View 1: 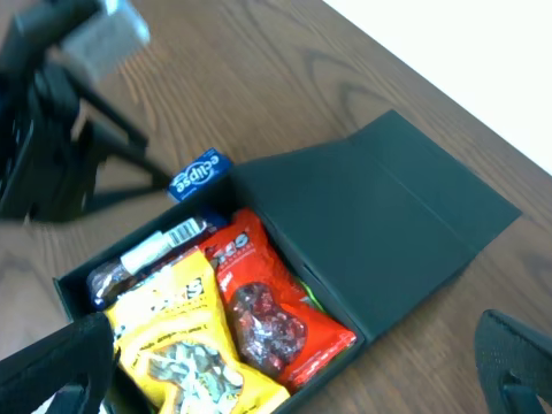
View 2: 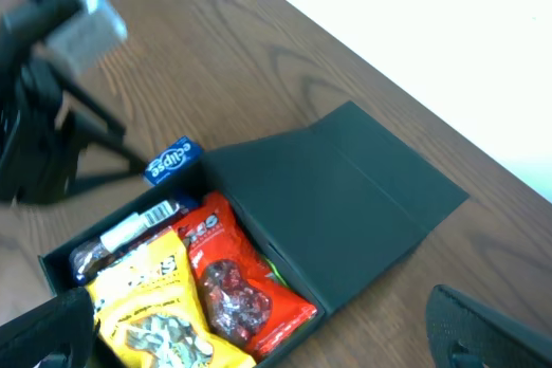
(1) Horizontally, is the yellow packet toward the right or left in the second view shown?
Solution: left
